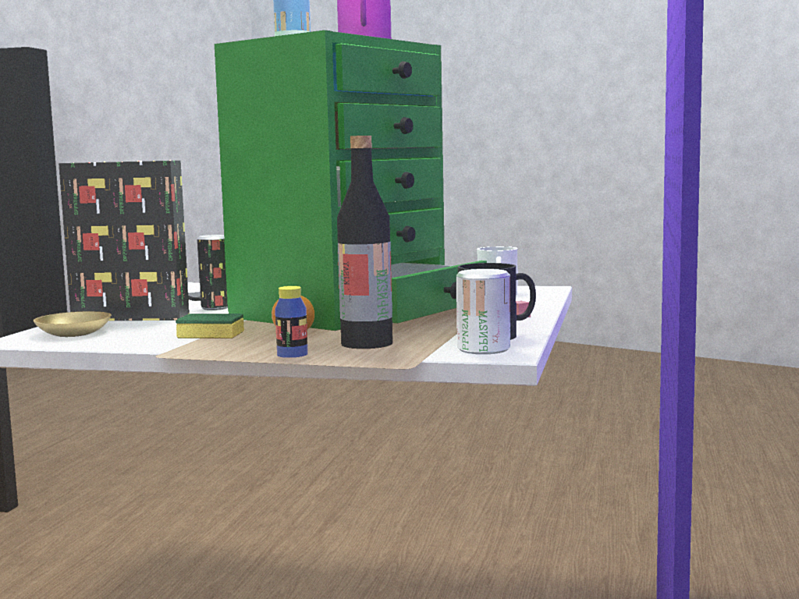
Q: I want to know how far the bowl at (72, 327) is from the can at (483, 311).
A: 0.65 meters
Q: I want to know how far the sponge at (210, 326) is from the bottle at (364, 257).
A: 0.29 meters
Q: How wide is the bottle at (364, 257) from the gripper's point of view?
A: 0.07 meters
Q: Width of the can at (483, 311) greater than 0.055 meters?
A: yes
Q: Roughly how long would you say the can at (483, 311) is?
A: 0.12 meters
